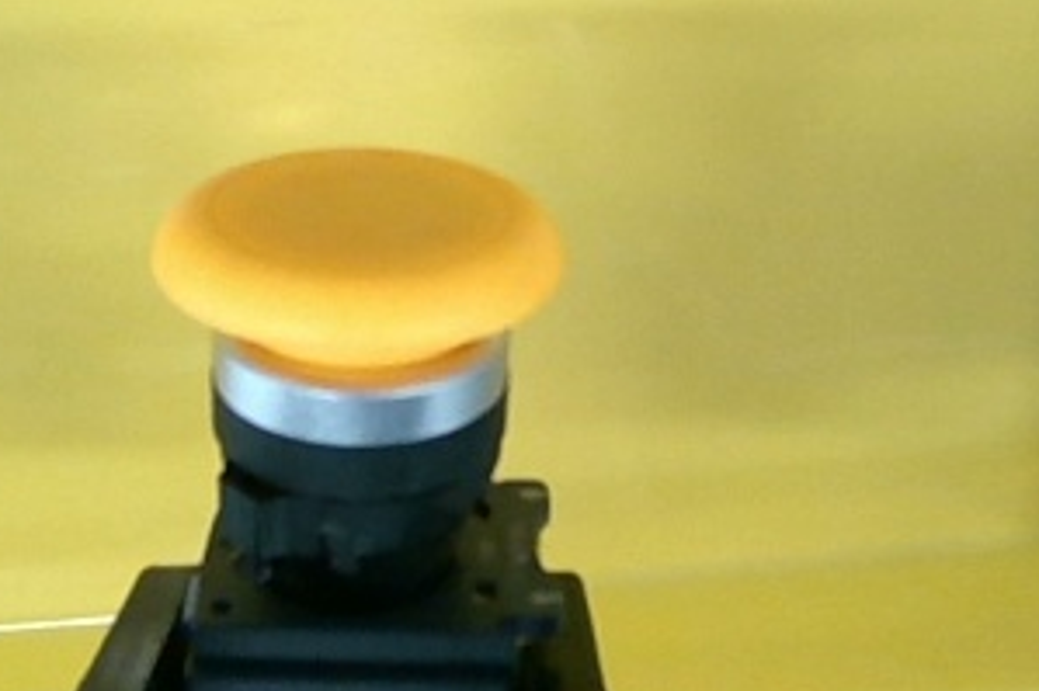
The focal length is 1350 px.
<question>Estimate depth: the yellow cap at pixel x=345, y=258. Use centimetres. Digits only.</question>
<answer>12.4</answer>
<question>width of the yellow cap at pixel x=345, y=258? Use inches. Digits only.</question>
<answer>1.5</answer>
